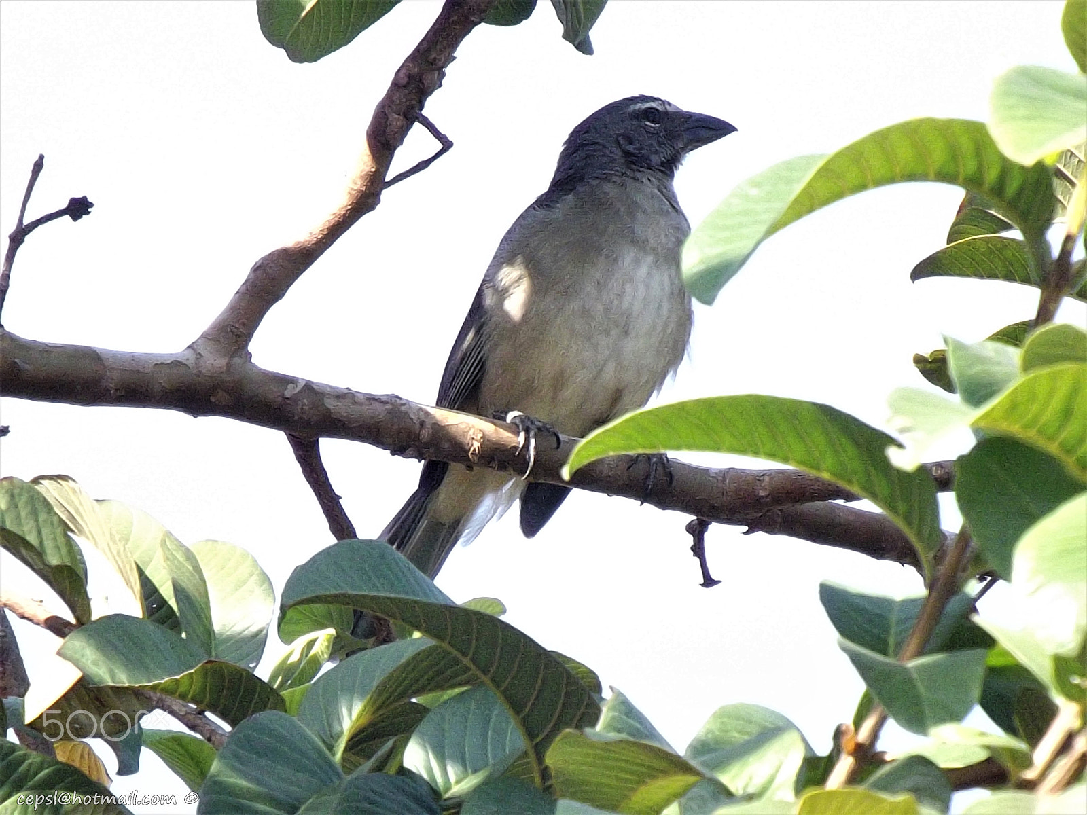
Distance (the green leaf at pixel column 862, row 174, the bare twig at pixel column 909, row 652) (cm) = 16
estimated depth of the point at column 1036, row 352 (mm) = 549
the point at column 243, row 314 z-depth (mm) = 839
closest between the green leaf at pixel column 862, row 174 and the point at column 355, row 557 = green leaf at pixel column 862, row 174
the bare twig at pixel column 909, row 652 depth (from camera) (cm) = 57
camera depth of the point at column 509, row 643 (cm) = 63
